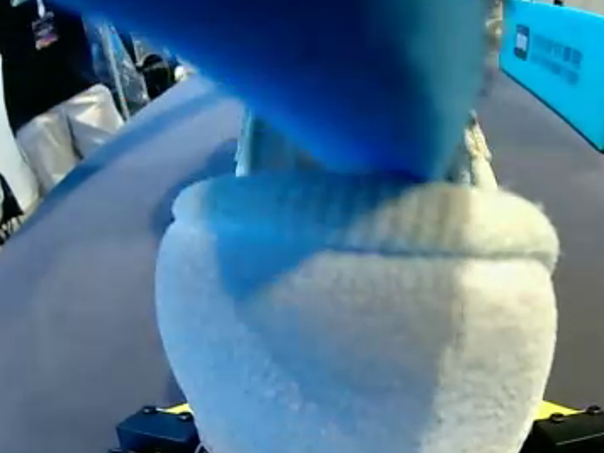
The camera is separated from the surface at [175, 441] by 3 in.
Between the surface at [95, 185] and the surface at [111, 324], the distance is 9 in.
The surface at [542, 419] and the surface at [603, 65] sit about 14 in from each other.
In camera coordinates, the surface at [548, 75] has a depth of 14 in.
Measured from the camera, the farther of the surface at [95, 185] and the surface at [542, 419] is the surface at [95, 185].
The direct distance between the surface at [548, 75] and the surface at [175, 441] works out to 20 in.
